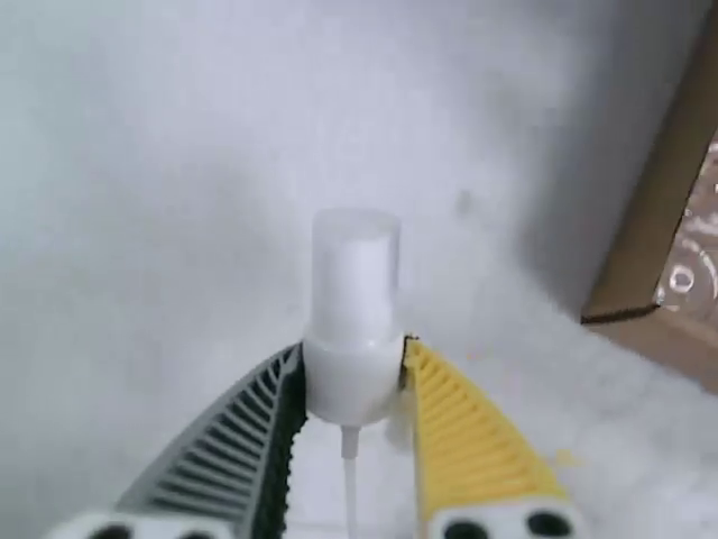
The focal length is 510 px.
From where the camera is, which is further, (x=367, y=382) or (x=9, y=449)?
(x=9, y=449)

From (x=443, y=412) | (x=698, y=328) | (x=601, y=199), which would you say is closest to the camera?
(x=443, y=412)

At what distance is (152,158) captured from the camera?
21.0 centimetres

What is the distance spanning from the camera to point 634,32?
8.32 inches

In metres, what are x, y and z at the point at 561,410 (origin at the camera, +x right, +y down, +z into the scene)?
(0.075, 0.051, 0.191)

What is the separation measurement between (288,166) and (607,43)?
0.465ft

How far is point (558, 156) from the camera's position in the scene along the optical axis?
205mm

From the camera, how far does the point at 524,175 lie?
0.670 ft

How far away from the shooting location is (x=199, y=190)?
0.681ft

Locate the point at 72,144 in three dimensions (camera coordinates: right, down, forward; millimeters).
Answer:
(-120, -54, 212)

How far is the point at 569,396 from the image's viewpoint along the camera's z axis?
0.191 meters

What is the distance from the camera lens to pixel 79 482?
0.191 m

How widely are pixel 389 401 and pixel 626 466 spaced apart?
11.7 cm

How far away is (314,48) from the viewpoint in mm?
215

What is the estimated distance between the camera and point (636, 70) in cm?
20.9

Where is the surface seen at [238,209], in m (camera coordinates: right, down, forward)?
(-0.050, -0.026, 0.206)

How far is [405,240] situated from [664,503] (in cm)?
13.6

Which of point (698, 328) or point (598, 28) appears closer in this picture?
point (698, 328)

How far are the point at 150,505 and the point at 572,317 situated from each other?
16.5 centimetres

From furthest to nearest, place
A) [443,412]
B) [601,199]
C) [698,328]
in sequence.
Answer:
[601,199] > [698,328] > [443,412]

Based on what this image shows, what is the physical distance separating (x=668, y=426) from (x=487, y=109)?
140mm

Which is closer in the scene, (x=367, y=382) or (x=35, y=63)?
(x=367, y=382)

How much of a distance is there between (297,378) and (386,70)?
5.72 inches
